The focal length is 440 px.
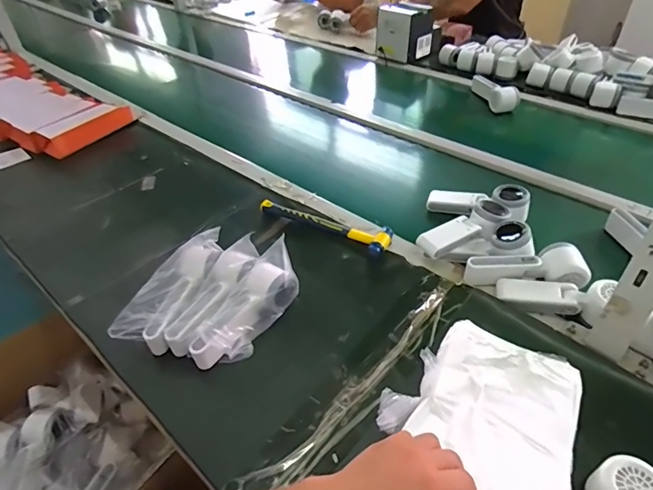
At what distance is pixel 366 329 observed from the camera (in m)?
0.602

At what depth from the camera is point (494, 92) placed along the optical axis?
107.0cm

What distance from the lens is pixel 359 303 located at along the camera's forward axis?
2.088 feet

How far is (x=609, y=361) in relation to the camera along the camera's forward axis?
539 mm

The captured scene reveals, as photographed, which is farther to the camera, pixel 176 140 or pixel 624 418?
pixel 176 140

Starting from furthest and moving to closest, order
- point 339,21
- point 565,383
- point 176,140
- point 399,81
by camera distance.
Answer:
point 339,21, point 399,81, point 176,140, point 565,383

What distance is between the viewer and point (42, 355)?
0.786 metres

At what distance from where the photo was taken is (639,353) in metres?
0.540

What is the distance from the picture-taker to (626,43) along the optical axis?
2101 millimetres

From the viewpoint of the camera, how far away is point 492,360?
48.9cm

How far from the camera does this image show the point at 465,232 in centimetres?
67.3

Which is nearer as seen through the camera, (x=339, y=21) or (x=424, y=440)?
(x=424, y=440)

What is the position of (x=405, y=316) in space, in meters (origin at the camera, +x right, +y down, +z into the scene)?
(0.110, 0.098, 0.609)

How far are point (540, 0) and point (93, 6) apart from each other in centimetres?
213.6

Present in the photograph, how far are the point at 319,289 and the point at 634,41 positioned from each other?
2.319m

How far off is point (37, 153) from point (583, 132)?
1.342m

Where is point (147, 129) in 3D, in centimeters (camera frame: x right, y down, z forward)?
(-43.3, -28.1, 104.6)

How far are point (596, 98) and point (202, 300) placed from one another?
1038 mm

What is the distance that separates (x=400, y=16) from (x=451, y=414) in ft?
3.723

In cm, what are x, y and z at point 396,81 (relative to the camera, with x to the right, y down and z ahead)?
(22.6, -52.9, 137.7)

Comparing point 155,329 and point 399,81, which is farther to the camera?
point 399,81

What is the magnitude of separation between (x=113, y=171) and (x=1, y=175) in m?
0.239

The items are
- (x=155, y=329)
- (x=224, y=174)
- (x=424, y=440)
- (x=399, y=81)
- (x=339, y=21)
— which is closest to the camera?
(x=424, y=440)
